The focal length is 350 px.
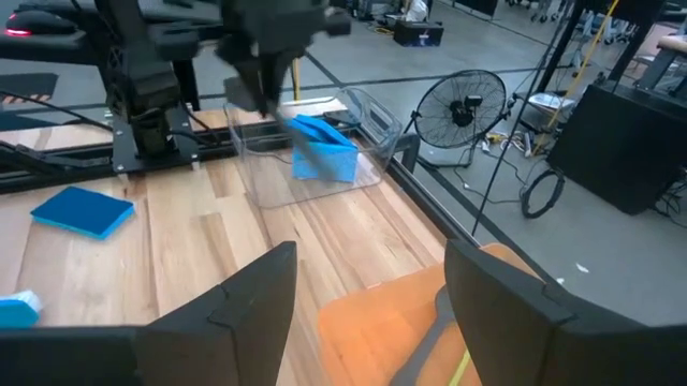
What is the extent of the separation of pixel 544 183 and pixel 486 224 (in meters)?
0.528

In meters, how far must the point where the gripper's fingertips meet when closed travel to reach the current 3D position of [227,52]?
0.265

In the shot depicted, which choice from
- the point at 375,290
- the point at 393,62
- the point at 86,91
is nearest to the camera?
the point at 375,290

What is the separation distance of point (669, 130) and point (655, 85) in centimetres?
48.7

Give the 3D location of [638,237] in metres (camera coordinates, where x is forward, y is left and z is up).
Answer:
(1.858, -1.605, -0.229)

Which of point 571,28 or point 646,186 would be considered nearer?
point 646,186

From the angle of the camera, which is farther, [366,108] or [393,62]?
[393,62]

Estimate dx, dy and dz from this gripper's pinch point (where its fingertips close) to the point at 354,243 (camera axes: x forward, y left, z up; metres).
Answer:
(0.379, -0.009, -0.050)

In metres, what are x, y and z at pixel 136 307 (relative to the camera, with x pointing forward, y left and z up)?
(0.381, 0.225, -0.124)

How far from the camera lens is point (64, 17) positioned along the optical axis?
801 millimetres

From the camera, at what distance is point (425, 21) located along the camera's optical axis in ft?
13.529

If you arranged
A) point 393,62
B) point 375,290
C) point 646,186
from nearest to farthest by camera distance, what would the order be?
point 375,290 → point 646,186 → point 393,62

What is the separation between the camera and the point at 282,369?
348mm

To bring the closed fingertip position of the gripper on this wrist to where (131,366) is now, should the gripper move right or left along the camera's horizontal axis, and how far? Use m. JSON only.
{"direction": "left", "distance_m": 0.032}

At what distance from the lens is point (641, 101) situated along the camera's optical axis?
71.72 inches

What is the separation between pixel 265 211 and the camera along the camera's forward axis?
51.9 centimetres

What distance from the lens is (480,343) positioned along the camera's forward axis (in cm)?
8.5

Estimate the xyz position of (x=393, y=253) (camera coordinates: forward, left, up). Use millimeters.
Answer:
(481, -73, -81)

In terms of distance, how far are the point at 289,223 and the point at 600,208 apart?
7.219 feet

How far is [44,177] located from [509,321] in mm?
633

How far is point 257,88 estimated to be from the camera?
34.3 cm

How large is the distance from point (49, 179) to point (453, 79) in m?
1.859

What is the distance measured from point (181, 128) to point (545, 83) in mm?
3113

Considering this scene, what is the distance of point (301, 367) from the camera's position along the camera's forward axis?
35.1cm

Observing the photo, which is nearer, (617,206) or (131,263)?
(131,263)

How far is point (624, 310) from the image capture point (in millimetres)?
1483

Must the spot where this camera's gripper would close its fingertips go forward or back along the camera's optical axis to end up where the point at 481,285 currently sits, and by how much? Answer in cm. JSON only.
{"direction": "back", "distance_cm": 2.6}
